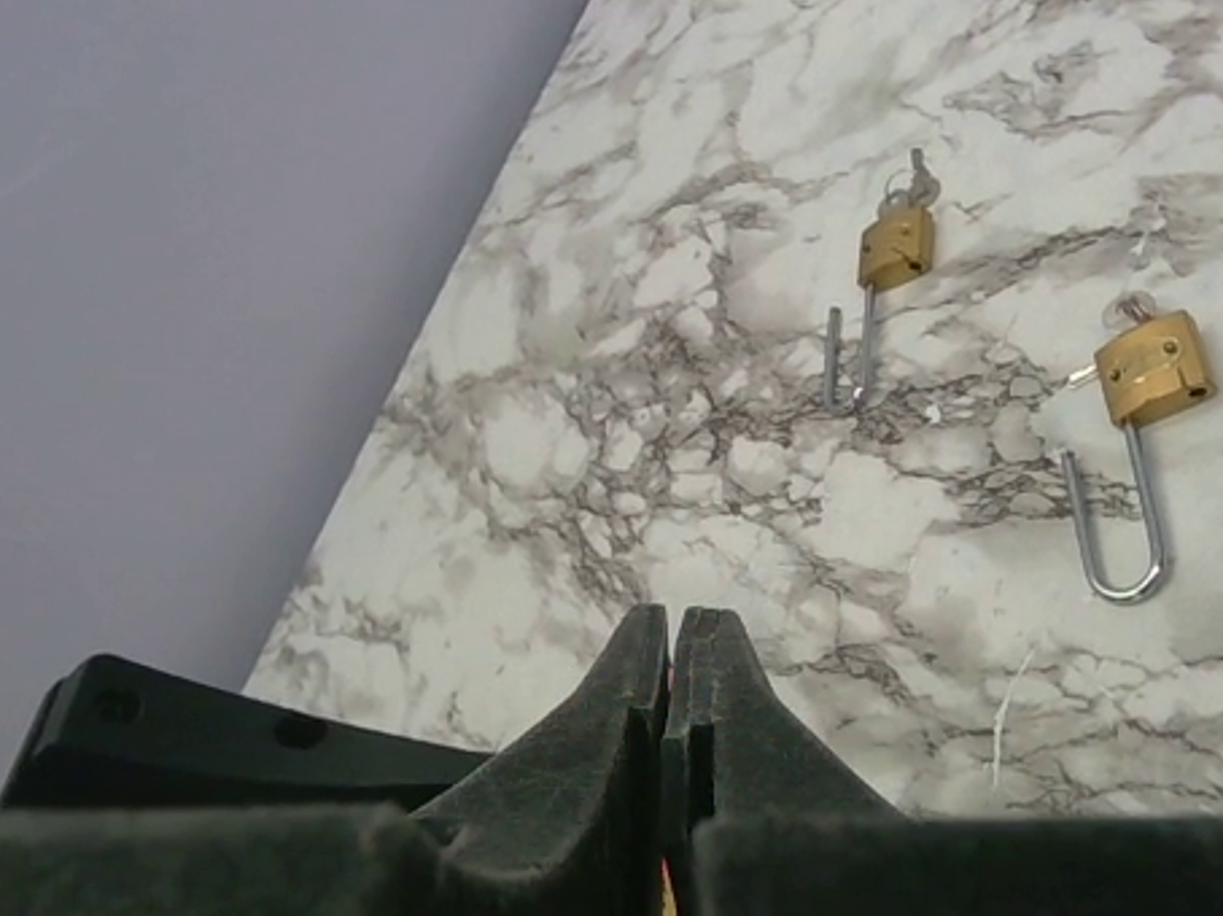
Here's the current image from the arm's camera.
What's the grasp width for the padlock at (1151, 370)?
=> around 2.9 cm
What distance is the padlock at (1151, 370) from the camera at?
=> around 30.7 cm
